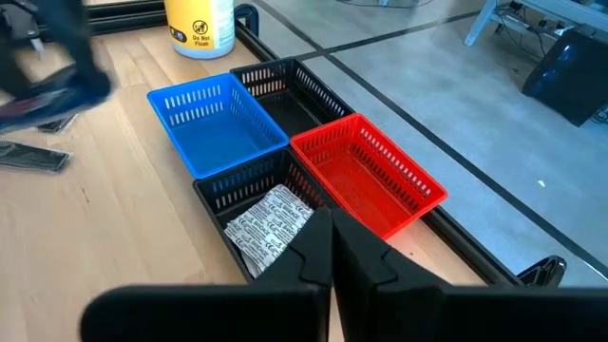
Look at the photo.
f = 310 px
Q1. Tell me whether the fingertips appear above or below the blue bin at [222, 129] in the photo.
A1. Below.

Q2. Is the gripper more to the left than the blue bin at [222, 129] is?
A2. No.

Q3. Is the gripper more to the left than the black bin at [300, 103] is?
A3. No.

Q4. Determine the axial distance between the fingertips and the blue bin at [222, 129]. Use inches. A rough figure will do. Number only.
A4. 13

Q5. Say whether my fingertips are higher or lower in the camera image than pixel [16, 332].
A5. Higher.

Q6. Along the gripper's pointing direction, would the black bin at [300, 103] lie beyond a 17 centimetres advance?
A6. Yes.

